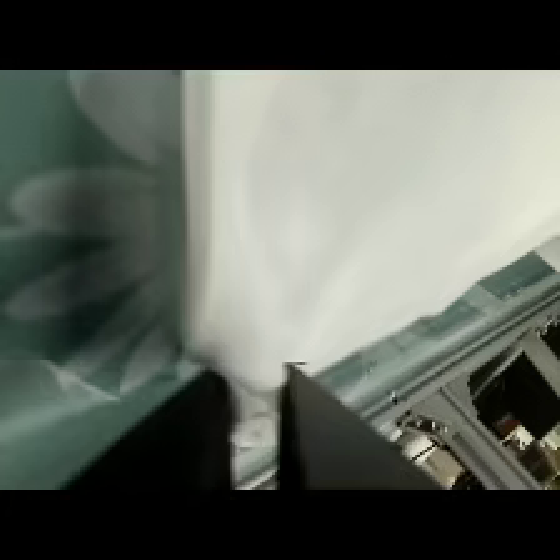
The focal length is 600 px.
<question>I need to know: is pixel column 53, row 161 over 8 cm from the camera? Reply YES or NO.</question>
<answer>YES</answer>
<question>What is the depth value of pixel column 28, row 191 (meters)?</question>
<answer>Its depth is about 0.098 m.</answer>
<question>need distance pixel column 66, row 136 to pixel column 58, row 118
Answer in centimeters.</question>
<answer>That's roughly 0.4 cm.</answer>
